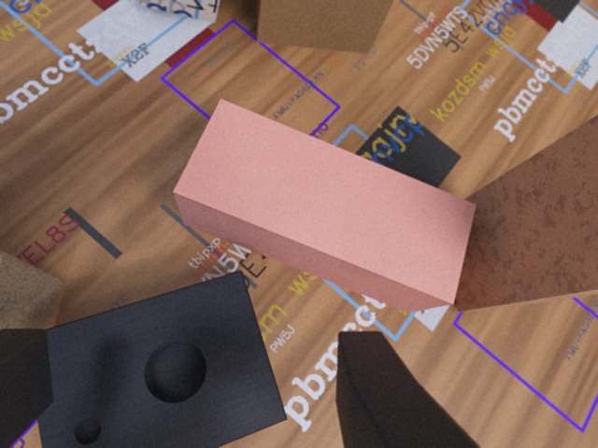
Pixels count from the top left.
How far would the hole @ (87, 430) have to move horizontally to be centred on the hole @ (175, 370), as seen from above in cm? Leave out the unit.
3
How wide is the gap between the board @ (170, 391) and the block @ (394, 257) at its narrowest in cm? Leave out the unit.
1
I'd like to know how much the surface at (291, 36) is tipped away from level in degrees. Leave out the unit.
90
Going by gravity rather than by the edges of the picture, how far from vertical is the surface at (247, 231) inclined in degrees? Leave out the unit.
0
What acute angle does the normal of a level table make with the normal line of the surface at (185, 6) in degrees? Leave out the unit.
90
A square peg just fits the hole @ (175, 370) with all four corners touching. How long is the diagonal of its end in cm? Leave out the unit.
2
